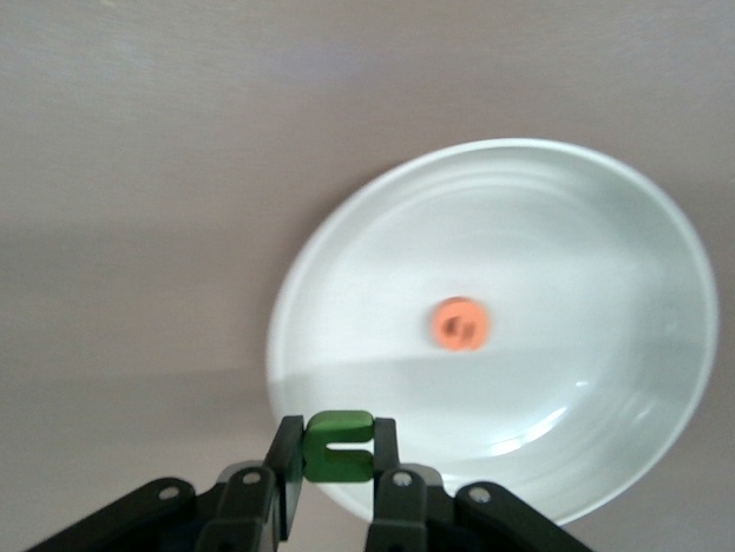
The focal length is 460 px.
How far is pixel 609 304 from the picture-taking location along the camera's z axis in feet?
0.701

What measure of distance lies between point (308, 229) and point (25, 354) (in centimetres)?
15.5

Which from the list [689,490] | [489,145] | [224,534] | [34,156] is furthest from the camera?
[689,490]

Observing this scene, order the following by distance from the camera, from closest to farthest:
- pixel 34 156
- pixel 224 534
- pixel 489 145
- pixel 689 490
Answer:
pixel 224 534
pixel 489 145
pixel 34 156
pixel 689 490

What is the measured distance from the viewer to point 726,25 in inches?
7.31

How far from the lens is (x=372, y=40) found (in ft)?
0.609

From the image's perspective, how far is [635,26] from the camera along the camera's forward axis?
185 millimetres

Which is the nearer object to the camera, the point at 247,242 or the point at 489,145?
the point at 489,145

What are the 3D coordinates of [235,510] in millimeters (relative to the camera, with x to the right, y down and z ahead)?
(-31, 55, 105)

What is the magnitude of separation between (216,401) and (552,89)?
216 mm

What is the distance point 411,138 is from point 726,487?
0.860ft

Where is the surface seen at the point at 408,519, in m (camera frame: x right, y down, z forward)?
(0.009, 0.054, 0.100)

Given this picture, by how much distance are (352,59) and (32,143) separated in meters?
0.141

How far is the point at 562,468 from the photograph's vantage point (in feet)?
0.775

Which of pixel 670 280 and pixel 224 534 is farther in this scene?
pixel 670 280

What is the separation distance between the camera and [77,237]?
0.207 metres

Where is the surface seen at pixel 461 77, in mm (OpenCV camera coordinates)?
(39, -83, 190)

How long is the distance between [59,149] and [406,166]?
0.149m

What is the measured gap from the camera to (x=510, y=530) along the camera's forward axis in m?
0.096

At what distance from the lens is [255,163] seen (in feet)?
0.653

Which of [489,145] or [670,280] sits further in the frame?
[670,280]

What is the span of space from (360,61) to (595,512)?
0.885 feet

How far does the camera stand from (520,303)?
21.5 cm
